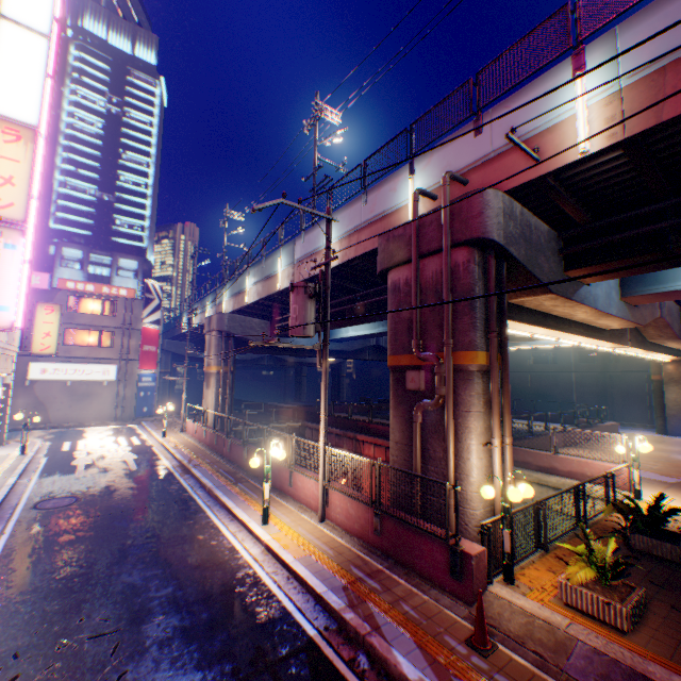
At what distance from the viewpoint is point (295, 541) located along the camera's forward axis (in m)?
9.07

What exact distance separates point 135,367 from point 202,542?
28.9m

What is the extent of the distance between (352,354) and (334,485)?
24962mm

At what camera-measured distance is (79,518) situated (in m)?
10.7

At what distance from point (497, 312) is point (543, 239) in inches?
117

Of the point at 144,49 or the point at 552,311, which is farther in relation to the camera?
the point at 144,49

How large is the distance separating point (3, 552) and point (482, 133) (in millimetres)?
16868

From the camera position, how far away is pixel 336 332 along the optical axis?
30.2m

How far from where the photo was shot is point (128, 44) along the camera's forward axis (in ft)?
197

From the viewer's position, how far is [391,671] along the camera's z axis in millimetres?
5270

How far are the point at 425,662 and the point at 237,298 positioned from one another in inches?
927

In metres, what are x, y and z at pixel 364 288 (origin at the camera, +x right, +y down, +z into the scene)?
(1.32, -2.84, 18.72)

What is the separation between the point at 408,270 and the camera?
10.5m

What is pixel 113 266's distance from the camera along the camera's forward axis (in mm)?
56312

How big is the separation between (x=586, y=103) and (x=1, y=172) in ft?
55.1

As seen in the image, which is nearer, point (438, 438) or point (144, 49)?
point (438, 438)

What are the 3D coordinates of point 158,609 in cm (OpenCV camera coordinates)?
(-357, 526, 666)

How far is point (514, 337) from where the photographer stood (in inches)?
1126

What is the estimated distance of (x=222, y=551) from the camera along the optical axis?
8.88 meters

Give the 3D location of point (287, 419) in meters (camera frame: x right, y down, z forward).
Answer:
(-5.18, 7.79, 33.47)

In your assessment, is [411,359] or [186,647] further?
[411,359]

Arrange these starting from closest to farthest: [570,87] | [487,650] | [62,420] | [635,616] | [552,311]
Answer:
[487,650] < [635,616] < [570,87] < [552,311] < [62,420]

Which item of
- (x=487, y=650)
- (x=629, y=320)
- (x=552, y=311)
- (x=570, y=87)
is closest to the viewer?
(x=487, y=650)
